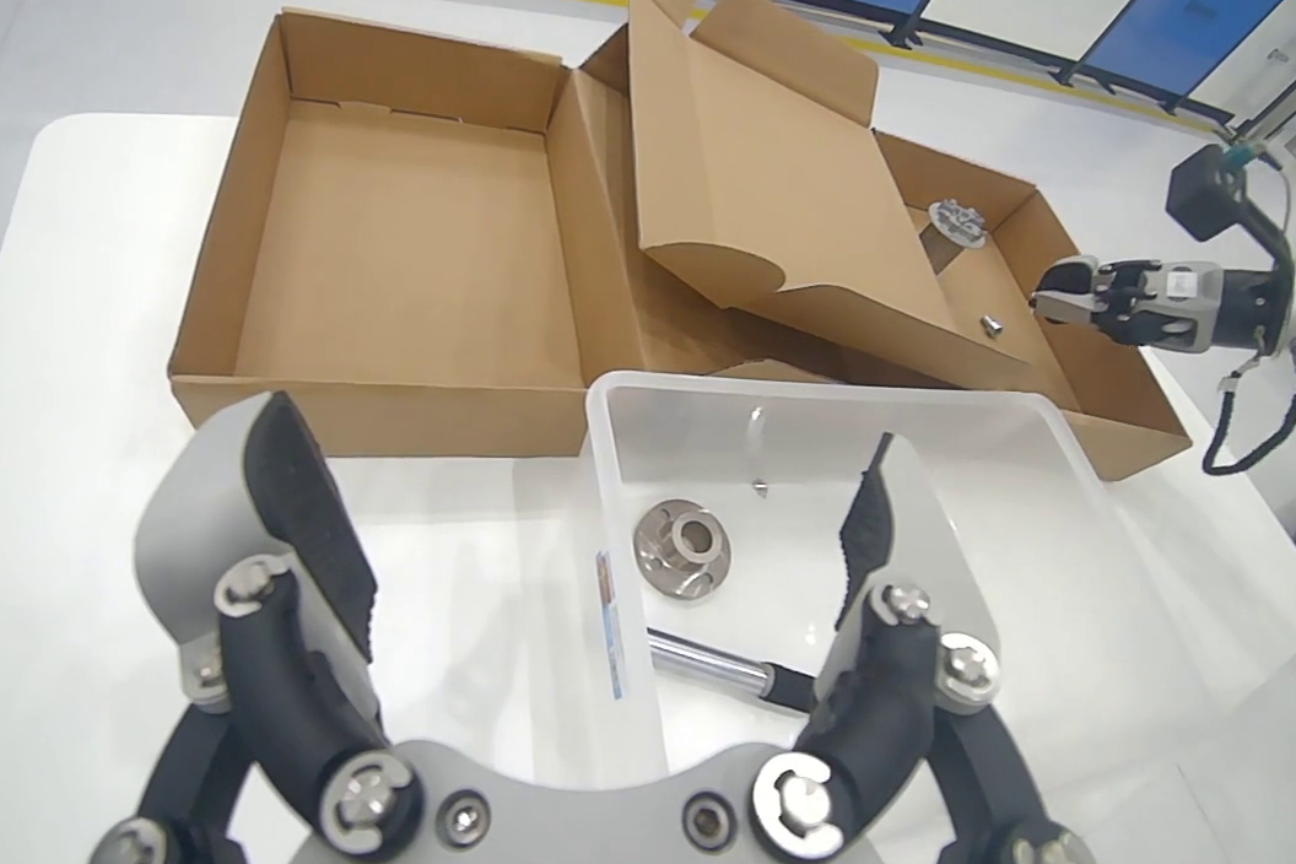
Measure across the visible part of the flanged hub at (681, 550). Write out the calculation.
Physical size ≈ 5.7 cm
Endpoints: (644, 513), (717, 586)
Apparent size = √((717 - 644)² + (586 - 513)²) = 103 px
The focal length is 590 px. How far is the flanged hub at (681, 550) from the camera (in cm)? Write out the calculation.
Distance from the camera = focal length × physical size / apparent size = 590 × 5.7 / 103 = 32.7 cm
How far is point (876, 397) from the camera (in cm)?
31.3
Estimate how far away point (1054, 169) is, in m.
2.238
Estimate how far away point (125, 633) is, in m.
0.256
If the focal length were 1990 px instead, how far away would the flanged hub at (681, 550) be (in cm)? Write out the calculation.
Distance from the camera = focal length × physical size / apparent size = 1990 × 5.7 / 103 = 110.1 cm
